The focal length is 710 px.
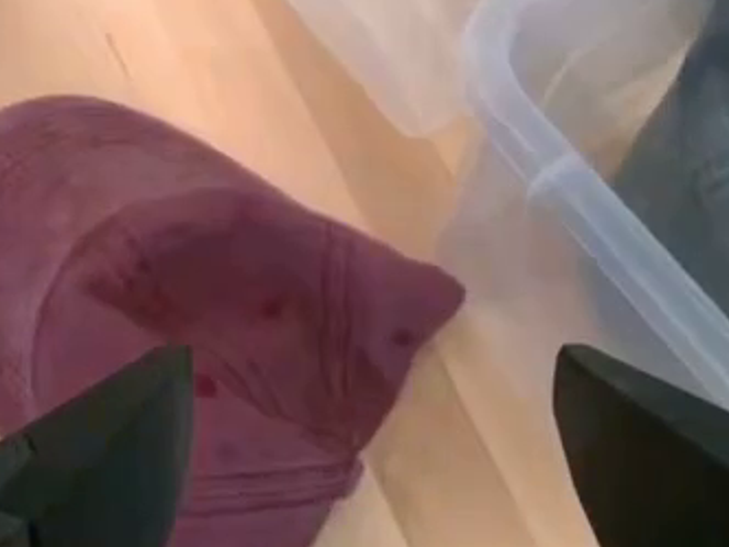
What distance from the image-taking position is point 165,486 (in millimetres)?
91

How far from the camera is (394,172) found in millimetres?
344

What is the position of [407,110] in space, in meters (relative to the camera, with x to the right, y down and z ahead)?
(0.021, -0.081, 0.358)

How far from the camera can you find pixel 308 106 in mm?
350

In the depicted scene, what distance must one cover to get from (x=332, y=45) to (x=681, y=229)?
0.656 ft

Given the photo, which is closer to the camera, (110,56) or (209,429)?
(209,429)

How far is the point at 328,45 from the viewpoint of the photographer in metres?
0.37

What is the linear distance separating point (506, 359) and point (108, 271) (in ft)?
0.56

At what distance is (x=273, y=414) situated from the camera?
0.24m

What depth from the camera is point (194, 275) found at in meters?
0.26

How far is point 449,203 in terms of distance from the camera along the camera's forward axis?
13.49 inches

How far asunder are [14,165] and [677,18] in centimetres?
25.2

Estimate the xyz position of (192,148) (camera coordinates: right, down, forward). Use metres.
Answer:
(-0.077, -0.056, 0.314)

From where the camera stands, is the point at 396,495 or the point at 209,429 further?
the point at 396,495

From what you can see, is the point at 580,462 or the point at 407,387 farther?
the point at 407,387

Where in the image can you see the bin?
(578, 113)

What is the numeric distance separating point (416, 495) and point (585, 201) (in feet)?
0.52

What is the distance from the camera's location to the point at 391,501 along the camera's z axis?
286 mm
